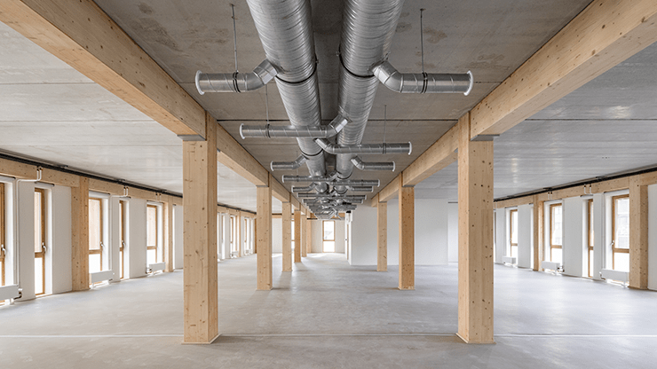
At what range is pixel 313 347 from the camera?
518 centimetres

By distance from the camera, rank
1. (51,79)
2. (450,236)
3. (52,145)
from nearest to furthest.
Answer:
(51,79), (52,145), (450,236)

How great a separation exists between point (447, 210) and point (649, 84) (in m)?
14.2

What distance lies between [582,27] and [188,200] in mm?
4662

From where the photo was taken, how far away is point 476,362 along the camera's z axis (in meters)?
4.57

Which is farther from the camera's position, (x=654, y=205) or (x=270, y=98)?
(x=654, y=205)

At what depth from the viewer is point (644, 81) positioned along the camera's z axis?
14.0 feet

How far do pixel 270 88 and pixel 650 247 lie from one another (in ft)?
37.7

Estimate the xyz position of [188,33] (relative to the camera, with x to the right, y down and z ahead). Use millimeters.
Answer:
(-1153, -1248, 3299)

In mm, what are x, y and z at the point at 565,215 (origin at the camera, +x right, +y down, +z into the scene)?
(8502, 1128, 14320)

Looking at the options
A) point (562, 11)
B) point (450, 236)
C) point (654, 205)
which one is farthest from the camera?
point (450, 236)

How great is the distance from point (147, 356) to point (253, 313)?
8.58ft

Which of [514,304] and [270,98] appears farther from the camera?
[514,304]

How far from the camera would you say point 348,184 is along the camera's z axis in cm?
921

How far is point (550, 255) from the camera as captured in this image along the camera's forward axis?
16.0 meters

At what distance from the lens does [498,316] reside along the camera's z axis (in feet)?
23.2

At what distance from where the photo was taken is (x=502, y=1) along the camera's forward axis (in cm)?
285

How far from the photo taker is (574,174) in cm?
1155

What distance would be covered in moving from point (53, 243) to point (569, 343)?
35.7ft

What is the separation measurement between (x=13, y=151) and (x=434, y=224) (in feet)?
50.3

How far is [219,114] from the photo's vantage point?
18.5 ft

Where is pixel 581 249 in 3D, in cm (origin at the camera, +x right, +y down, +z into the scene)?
(866, 223, 1367)

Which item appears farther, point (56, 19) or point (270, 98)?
point (270, 98)
